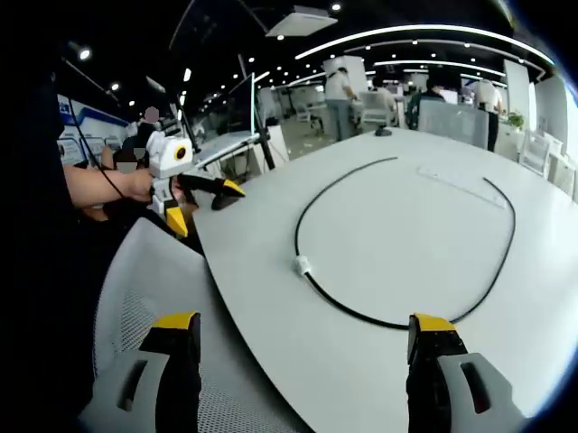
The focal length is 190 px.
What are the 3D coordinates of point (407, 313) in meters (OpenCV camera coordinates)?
(0.132, 0.107, 0.184)

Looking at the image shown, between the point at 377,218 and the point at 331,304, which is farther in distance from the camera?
the point at 377,218

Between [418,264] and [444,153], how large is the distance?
526 millimetres

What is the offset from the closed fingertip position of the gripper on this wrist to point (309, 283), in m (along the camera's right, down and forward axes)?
(0.012, 0.020, 0.131)

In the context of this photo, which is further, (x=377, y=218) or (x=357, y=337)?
(x=377, y=218)

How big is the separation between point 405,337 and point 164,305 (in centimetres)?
29.7

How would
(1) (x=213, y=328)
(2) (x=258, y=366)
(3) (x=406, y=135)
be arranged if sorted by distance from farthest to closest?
(3) (x=406, y=135)
(1) (x=213, y=328)
(2) (x=258, y=366)

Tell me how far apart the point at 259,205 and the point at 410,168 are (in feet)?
1.365

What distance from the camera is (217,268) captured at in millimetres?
315

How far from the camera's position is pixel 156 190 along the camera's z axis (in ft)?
0.795

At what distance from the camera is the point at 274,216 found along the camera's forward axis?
0.397 metres

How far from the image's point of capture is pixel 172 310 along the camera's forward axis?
0.193 metres

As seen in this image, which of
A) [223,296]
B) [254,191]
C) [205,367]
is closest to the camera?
[205,367]

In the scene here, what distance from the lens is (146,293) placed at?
17.7 cm

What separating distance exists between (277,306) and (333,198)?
0.846 feet

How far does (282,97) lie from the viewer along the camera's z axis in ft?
12.290

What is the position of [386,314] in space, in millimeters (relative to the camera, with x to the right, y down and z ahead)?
(107, 107, 193)

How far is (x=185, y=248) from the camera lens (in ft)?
1.051

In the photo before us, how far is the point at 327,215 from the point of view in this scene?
0.364 m

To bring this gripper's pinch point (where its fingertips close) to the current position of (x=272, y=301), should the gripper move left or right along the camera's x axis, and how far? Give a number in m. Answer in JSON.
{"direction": "left", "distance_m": 0.038}

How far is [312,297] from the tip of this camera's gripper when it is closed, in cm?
11.9

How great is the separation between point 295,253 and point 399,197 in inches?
9.75

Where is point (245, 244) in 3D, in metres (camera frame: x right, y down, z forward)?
(-0.099, 0.036, 0.351)

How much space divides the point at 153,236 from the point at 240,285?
17.6 cm

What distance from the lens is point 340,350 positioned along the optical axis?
0.573ft

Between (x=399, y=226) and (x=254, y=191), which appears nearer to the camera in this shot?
(x=399, y=226)

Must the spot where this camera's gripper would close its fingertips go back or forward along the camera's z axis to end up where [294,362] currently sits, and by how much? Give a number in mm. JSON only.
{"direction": "forward", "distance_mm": 48}
